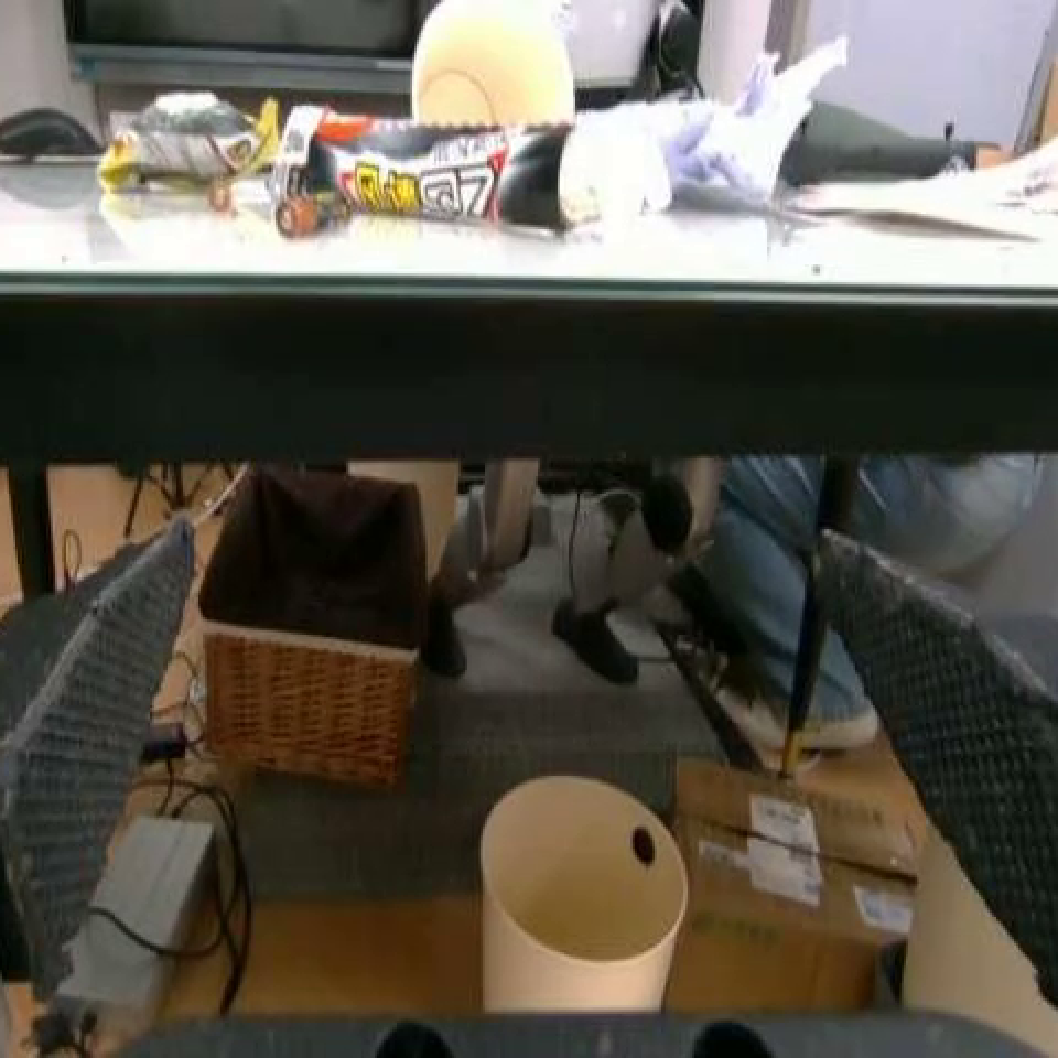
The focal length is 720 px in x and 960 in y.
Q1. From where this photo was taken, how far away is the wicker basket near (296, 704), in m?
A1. 1.051 meters from the camera.

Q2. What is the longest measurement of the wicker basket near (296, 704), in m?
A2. I'd guess 0.296 meters.

